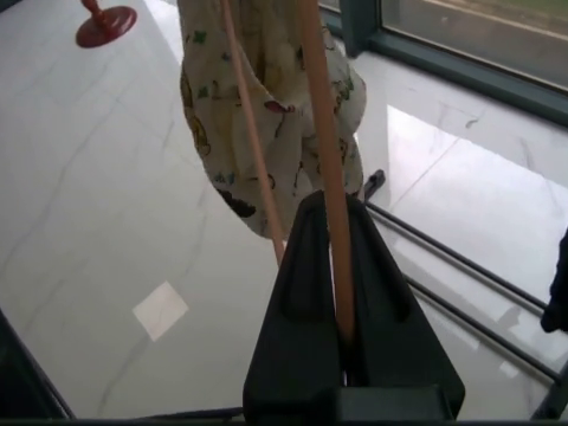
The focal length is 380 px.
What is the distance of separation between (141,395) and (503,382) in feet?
3.12

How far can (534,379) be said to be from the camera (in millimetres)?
918

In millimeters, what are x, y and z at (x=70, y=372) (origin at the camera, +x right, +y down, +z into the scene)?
(-619, 462, 1116)

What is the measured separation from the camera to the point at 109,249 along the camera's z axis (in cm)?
132.5

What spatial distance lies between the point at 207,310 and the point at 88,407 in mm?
411

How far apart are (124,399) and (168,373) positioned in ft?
0.44

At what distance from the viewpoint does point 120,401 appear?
1.05 meters

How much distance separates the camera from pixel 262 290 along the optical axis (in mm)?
1149

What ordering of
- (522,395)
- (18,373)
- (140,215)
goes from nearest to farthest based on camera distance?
(18,373) < (522,395) < (140,215)

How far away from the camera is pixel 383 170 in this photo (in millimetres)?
1353

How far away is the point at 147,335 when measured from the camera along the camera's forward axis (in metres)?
1.14

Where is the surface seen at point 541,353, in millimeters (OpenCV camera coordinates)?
(661, 360, 947)

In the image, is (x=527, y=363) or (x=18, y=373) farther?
(x=527, y=363)

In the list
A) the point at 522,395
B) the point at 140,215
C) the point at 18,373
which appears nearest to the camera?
the point at 18,373

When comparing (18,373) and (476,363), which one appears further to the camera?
(476,363)

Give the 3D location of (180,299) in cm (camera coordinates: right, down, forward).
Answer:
(-31.6, 26.7, 117.9)

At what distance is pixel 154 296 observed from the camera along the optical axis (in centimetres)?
120.0

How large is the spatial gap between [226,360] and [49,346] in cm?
56.7

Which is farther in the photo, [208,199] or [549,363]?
[208,199]

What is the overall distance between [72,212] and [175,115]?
58.3cm

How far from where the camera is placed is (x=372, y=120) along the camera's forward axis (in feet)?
4.94

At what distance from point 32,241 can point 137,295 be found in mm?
515

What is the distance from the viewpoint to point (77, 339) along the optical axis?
116.7cm
